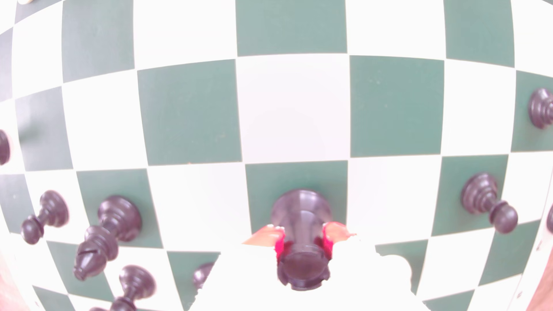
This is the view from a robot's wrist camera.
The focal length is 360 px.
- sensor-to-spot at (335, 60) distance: 11.3cm.
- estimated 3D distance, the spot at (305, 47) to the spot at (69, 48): 9.3cm.
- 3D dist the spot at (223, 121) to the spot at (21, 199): 12.2cm.
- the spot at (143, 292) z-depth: 13.7cm.
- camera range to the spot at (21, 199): 12.8cm.
